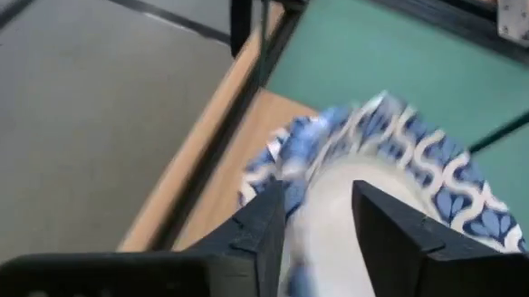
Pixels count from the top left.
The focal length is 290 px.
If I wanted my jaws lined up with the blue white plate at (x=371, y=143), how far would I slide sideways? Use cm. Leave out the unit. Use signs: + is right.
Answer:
4.8
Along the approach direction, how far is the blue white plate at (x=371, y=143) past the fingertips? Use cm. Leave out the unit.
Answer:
10.9
